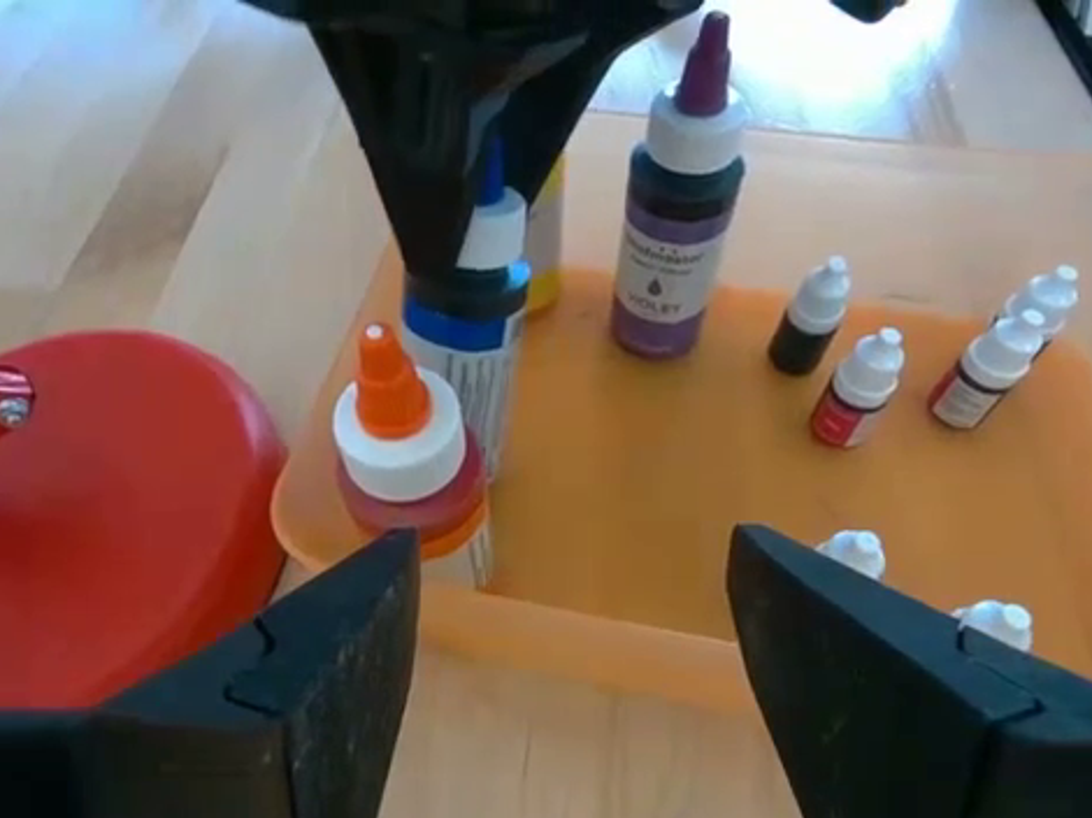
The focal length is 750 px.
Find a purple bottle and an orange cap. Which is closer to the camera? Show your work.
Purple bottle: at (686, 182), depth ≈ 22.4 cm
Orange cap: at (391, 386), depth ≈ 14.6 cm
Depths: 14.6 < 22.4
Answer: orange cap
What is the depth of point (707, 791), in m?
0.202
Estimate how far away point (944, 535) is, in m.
0.241
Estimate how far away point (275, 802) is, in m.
0.057
